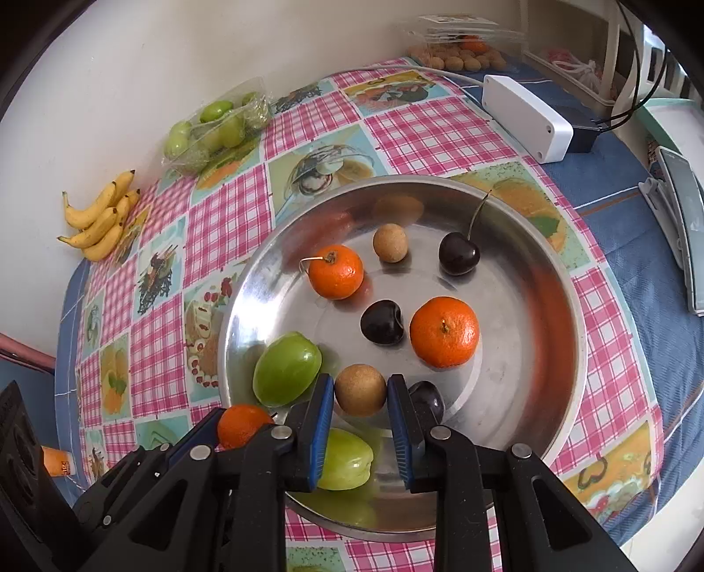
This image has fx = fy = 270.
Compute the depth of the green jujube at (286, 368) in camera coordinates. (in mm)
roughly 157 mm

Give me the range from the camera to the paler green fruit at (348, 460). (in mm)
roughly 131 mm

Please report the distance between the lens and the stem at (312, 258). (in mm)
roughly 168 mm

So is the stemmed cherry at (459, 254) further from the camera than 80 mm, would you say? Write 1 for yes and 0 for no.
1

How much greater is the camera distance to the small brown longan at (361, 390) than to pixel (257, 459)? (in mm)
roughly 52 mm

